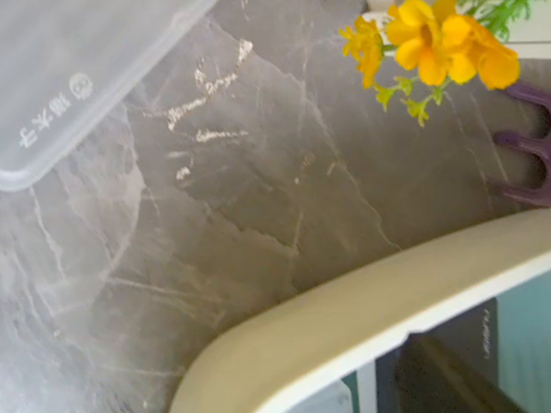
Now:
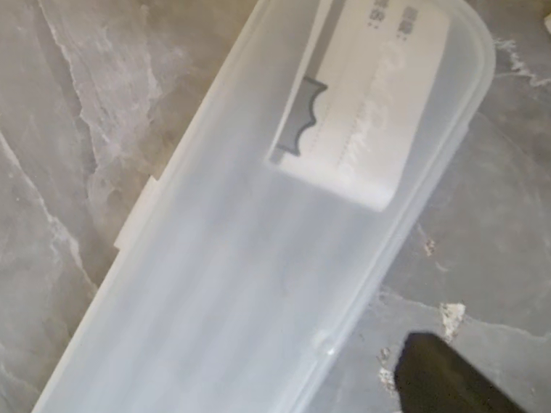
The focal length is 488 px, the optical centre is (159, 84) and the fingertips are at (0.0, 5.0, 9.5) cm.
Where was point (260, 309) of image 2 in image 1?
[133, 3]
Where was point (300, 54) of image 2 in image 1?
out of view
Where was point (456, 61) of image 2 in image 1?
out of view
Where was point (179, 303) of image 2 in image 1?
out of view
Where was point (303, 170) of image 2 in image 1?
out of view
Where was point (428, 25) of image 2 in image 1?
out of view
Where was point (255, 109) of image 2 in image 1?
out of view
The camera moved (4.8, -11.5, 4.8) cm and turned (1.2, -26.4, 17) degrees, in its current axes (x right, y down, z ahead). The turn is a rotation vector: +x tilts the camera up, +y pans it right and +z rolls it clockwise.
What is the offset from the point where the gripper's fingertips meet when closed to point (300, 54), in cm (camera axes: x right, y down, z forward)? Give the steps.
Match in image 1: out of view, so can't triangulate
Estimated depth ≈ 15.6 cm
Right of the camera = (x − centre x) × depth ÷ focal length = (300 − 159) × 15.6 ÷ 488 = 4.5 cm
Down from the camera = (y − centre y) × depth ÷ focal length = (54 − 84) × 15.6 ÷ 488 = -1.0 cm
Offset = (right, down, depth) − fingertips = (4.5, -1.0, 15.6) − (0.0, 5.0, 9.5) = (4.5, -6.0, 6.1) cm
Would the fingertips close on that exact spot? no
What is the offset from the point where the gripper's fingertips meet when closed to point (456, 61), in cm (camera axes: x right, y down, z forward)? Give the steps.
Match in image 1: out of view, so can't triangulate
Estimated depth ≈ 15.0 cm
Right of the camera = (x − centre x) × depth ÷ focal length = (456 − 159) × 15.0 ÷ 488 = 9.1 cm
Down from the camera = (y − centre y) × depth ÷ focal length = (61 − 84) × 15.0 ÷ 488 = -0.7 cm
Offset = (right, down, depth) − fingertips = (9.1, -0.7, 15.0) − (0.0, 5.0, 9.5) = (9.1, -5.7, 5.5) cm
Would the fingertips close on that exact spot? no
